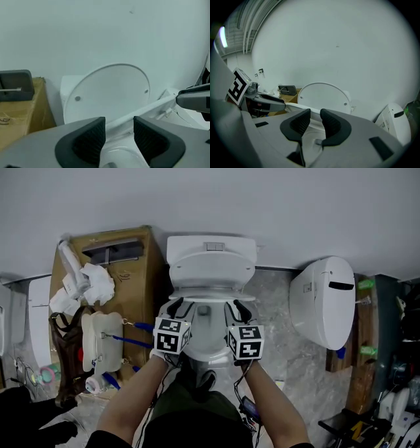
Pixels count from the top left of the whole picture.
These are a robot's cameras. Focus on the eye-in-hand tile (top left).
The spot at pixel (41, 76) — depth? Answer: 38.6 centimeters, roughly.
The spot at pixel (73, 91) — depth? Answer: 23.5 centimeters, roughly.
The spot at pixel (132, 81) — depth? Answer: 29.9 centimeters, roughly.
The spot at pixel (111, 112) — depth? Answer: 32.7 centimeters, roughly.
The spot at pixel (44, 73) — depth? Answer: 38.5 centimeters, roughly.
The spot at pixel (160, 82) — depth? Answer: 77.9 centimeters, roughly.
